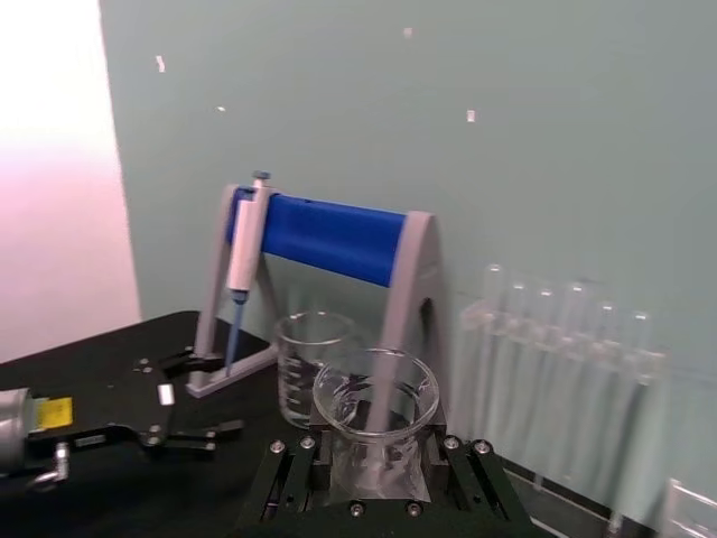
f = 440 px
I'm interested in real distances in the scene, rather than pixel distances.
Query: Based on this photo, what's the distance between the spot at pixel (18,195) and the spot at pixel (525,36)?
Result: Just about 91.4 centimetres.
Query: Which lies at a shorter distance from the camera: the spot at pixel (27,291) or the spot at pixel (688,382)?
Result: It looks like the spot at pixel (688,382) is nearer.
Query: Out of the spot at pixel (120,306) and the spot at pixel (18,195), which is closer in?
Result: The spot at pixel (18,195) is in front.
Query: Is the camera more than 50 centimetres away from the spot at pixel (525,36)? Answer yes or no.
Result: No
